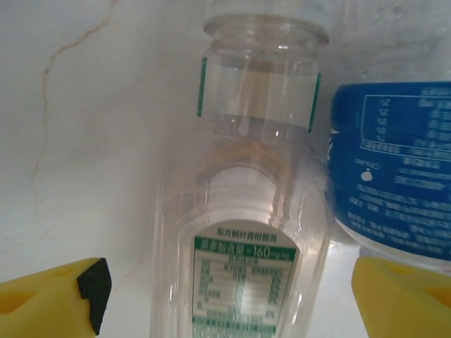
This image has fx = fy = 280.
### For an arm entering from the right edge of the camera's view, which of the green-label bottle at column 243, row 232 or the Pocari bottle at column 394, row 176 is first in line?
the Pocari bottle

### With a barrier placed midway between the Pocari bottle at column 394, row 176 and the green-label bottle at column 243, row 232, which side of it in the image, left or right, would the arm reach to grab the green-label bottle at column 243, row 232?
left

